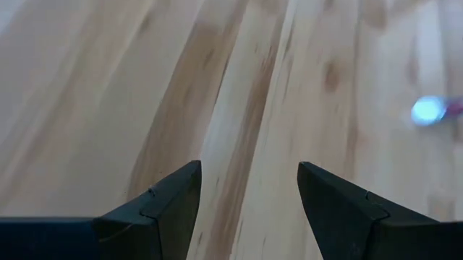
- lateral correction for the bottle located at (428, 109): right
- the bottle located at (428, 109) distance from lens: 24.3 cm
